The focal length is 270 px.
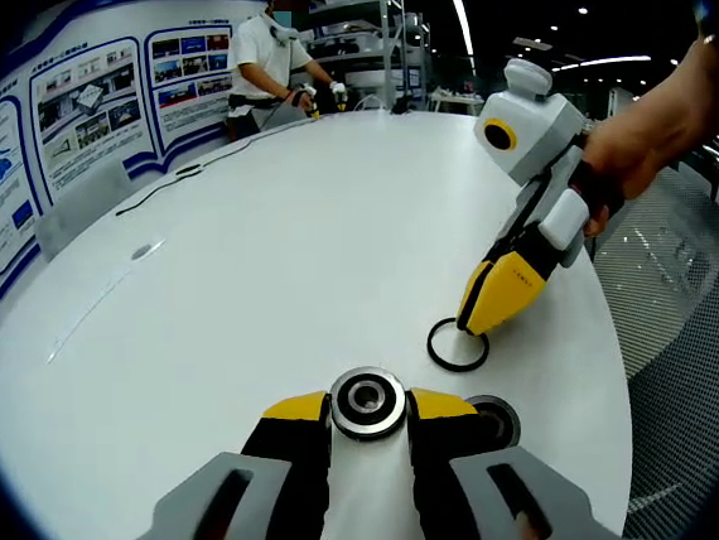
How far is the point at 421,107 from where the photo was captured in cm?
307.8

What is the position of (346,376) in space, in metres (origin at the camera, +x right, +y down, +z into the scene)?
(-0.008, 0.060, 0.143)

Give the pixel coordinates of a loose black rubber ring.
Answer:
(457, 347)

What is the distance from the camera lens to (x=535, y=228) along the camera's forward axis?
123mm

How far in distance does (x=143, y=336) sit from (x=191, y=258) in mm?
125

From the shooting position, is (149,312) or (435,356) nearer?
(435,356)

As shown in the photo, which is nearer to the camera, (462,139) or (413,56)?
(462,139)

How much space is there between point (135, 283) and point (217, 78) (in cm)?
248.3

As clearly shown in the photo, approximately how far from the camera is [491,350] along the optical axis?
6.51 inches

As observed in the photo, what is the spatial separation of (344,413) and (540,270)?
0.13 m

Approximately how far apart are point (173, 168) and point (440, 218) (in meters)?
2.30

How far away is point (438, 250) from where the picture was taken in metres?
0.26

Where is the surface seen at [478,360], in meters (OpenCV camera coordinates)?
(0.079, 0.061, 0.159)

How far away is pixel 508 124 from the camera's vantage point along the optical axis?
14.2cm

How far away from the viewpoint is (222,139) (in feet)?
6.69

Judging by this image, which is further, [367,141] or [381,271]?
[367,141]

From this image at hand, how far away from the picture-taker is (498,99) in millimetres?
137

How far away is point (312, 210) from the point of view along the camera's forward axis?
35.0cm
